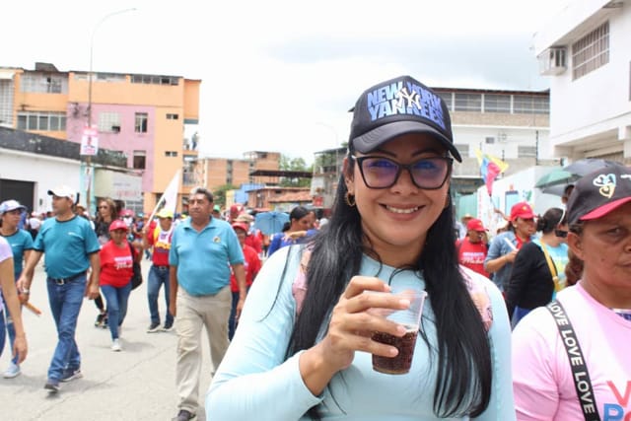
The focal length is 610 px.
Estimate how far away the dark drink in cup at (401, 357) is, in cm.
135.5
